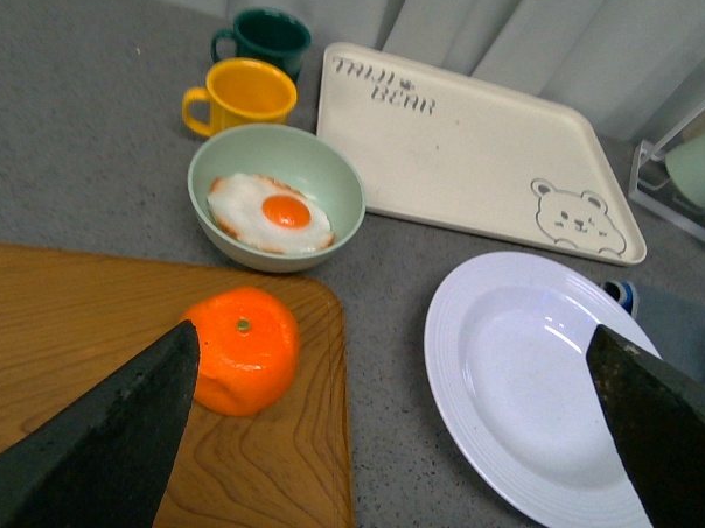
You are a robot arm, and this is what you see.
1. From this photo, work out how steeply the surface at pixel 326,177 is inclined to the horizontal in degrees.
64
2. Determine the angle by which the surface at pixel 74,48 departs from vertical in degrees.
90
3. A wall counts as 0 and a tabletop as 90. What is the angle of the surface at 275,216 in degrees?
88
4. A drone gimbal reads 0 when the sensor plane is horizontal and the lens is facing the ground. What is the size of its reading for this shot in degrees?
40
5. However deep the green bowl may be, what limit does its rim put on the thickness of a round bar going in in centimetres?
13
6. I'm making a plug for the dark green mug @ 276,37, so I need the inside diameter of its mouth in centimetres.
7
